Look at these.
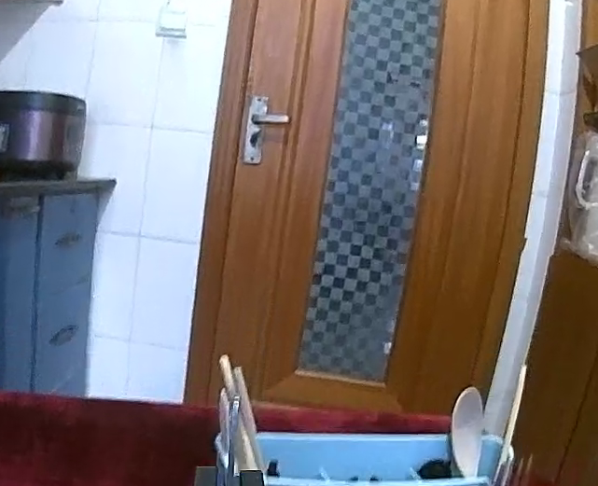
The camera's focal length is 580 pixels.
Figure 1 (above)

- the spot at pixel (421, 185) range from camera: 1.53 m
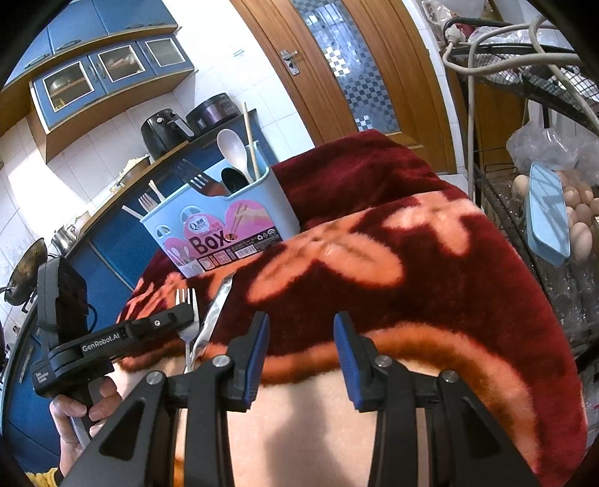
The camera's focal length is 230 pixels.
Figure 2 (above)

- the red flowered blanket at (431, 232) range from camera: 0.16 m
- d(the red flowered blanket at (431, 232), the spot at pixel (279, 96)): 1.42 m
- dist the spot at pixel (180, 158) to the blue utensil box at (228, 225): 0.83 m
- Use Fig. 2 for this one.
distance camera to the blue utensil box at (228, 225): 0.25 m
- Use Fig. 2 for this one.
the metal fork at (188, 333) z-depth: 0.19 m
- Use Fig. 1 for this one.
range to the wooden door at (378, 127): 1.51 m
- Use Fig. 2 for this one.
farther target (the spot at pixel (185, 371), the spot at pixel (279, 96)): The spot at pixel (279, 96)
